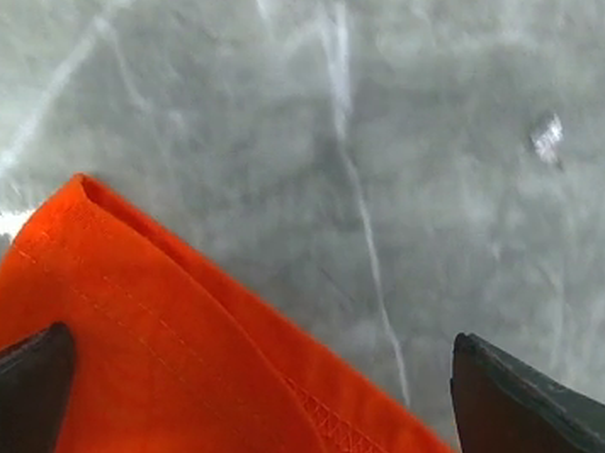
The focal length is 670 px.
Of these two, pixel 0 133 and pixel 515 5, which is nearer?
pixel 0 133

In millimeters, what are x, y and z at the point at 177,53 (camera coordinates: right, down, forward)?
(-29, -40, 155)

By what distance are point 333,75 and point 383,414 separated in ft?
0.280

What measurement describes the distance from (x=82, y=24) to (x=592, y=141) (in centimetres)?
13.4

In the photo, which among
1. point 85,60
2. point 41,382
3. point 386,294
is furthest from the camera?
point 386,294

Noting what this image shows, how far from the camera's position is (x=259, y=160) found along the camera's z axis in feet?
0.528

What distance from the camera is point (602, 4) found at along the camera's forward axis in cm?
18.2

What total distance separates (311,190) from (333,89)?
2.5 centimetres

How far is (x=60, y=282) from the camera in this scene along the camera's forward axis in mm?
147

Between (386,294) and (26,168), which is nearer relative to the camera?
(26,168)

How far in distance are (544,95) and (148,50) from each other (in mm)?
103

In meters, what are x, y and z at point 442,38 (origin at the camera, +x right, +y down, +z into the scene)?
(0.035, -0.047, 0.171)

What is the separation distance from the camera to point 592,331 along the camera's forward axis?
186 mm

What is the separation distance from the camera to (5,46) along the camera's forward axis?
14.6 cm

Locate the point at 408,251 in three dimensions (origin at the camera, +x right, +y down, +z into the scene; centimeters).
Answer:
(2.7, 0.7, 17.1)

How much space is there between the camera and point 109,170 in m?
0.152

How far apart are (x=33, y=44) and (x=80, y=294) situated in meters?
0.056

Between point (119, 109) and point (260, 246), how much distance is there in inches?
1.80

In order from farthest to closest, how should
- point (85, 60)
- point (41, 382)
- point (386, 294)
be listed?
1. point (386, 294)
2. point (85, 60)
3. point (41, 382)

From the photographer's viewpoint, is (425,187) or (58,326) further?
(425,187)

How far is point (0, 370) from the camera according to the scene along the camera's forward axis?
0.113 m

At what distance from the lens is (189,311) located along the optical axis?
0.153 meters

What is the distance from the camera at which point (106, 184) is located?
0.499 feet
